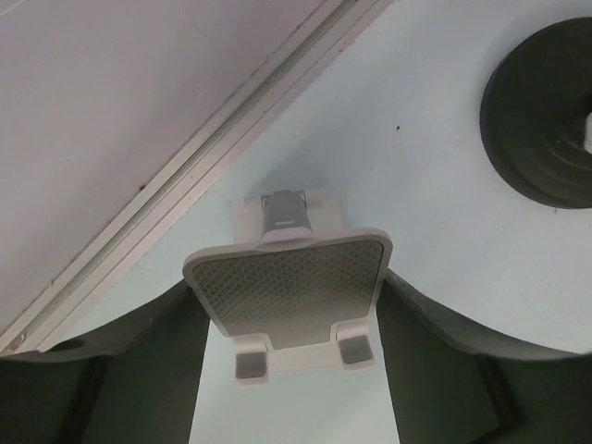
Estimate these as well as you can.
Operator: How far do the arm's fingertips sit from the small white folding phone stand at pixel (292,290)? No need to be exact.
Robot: 2 centimeters
